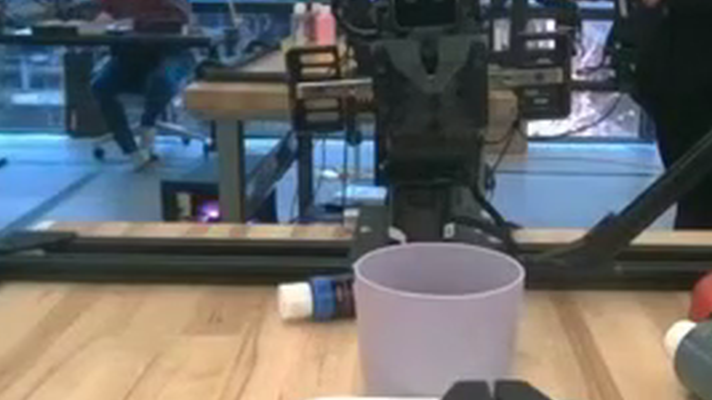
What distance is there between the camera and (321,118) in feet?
1.863

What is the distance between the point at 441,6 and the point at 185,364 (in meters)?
0.295

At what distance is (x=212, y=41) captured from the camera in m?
4.113

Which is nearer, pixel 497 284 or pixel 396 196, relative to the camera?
pixel 497 284

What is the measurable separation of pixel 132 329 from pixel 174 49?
12.121 ft

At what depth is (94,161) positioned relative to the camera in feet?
14.746

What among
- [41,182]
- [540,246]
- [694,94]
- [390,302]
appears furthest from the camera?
[41,182]

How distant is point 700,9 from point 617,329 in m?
1.361

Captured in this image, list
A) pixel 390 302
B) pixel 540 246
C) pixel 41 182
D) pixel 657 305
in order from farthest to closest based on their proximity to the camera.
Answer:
pixel 41 182, pixel 540 246, pixel 657 305, pixel 390 302

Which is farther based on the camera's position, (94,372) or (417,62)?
(94,372)

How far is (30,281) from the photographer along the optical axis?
766 millimetres

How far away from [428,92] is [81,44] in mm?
3891

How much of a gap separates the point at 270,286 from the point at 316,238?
116 mm

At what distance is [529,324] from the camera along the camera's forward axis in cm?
66.2

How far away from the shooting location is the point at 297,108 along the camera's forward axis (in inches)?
22.25

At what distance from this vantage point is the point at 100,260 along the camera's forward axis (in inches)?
30.45

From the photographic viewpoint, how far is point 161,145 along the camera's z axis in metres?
4.403

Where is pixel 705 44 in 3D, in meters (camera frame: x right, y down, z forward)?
(0.751, -0.335, 1.819)

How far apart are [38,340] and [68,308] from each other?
0.224 ft

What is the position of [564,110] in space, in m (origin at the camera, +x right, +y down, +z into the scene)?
(0.144, -0.061, 0.591)

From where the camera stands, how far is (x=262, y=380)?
1.885 feet

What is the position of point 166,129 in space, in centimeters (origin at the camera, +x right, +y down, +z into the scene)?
(-92.5, -34.3, 439.2)
